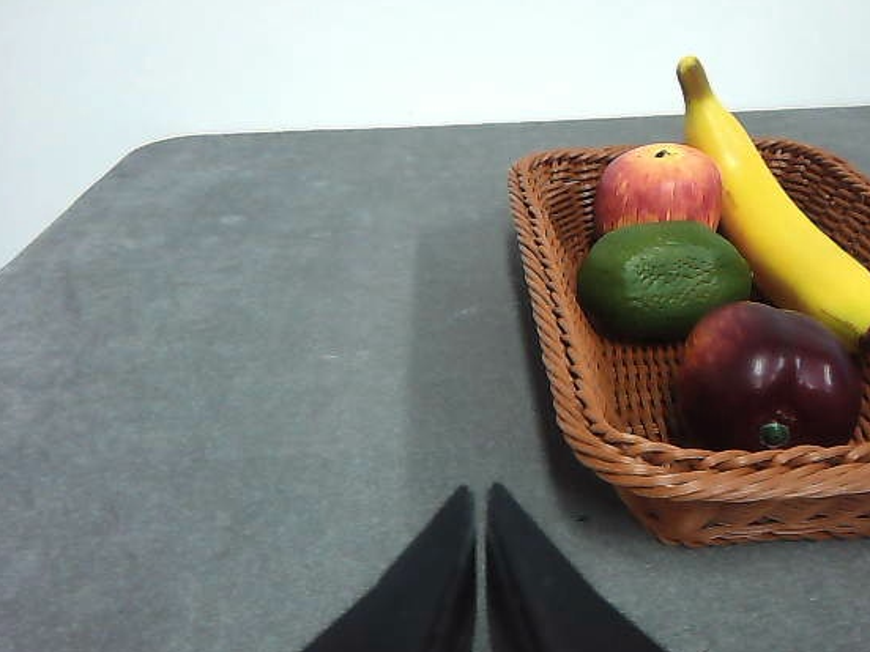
A grasp on the green fruit requires a jaw opening of about 2.2 inches.
The estimate for the length of the green fruit is 3.1 inches.
The z-distance from the camera to the green fruit is 12.9 inches.
The distance separating the green fruit at <650, 277> and the banana at <801, 266> is roughly 3.0 inches.
